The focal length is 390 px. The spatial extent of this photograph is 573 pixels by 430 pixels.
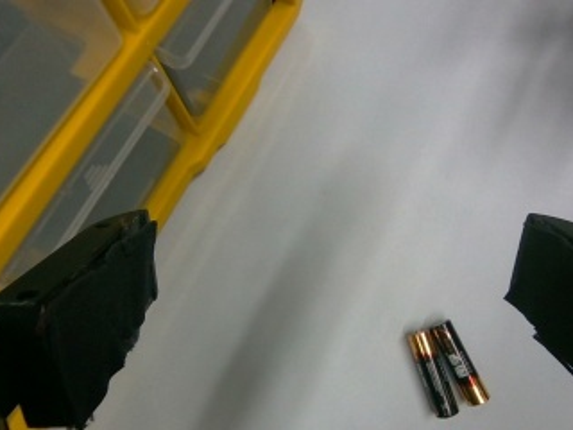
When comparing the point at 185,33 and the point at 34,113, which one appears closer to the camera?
the point at 34,113

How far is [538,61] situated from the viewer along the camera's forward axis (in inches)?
11.34

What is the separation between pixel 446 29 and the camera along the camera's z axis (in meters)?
0.30

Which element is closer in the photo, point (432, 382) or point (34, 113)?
point (34, 113)

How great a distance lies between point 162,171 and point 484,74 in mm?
244

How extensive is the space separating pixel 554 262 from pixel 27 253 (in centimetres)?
18.1

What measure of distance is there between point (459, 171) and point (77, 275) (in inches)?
10.22

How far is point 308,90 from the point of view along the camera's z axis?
0.29 metres

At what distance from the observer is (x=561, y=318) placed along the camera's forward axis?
0.248 ft

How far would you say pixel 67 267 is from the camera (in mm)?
67

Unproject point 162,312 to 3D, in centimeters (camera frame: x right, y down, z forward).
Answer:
(-8.1, 6.4, 25.4)

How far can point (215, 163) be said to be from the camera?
0.28 m

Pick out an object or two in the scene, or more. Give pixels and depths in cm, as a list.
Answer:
- batteries (434, 377): 22.3 cm

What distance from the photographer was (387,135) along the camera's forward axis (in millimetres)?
279

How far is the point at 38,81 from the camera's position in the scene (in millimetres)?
141

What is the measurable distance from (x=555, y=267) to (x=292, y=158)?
0.702 feet

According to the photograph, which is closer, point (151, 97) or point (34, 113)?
point (34, 113)

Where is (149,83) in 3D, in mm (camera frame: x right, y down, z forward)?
(-64, -61, 183)
